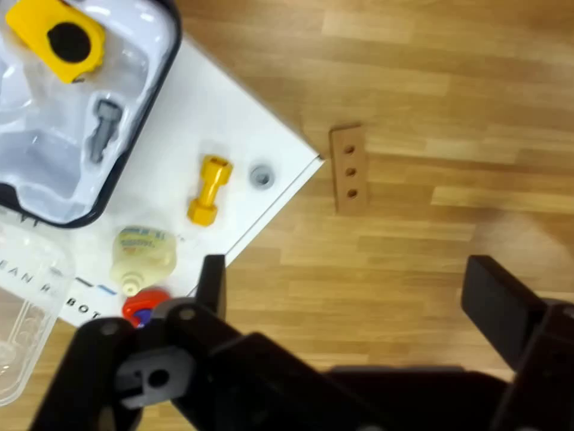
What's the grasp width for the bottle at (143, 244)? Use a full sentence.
The real width of the bottle at (143, 244) is roughly 5.5 cm.

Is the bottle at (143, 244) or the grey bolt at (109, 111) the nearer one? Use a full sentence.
When the bottle at (143, 244) and the grey bolt at (109, 111) are compared by distance to the camera, the closer is the grey bolt.

